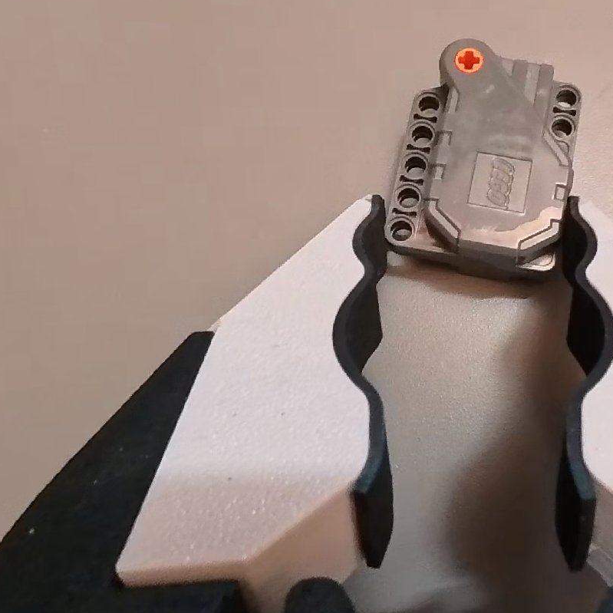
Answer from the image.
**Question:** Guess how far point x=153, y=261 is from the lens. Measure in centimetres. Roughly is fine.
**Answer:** 17 cm from the camera.

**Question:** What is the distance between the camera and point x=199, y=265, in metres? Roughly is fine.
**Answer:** I'd say 0.16 m.

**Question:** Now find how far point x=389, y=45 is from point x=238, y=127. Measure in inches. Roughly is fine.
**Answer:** 2 in or so.

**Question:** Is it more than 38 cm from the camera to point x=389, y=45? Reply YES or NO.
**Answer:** NO.

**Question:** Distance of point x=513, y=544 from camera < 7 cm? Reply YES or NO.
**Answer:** NO.

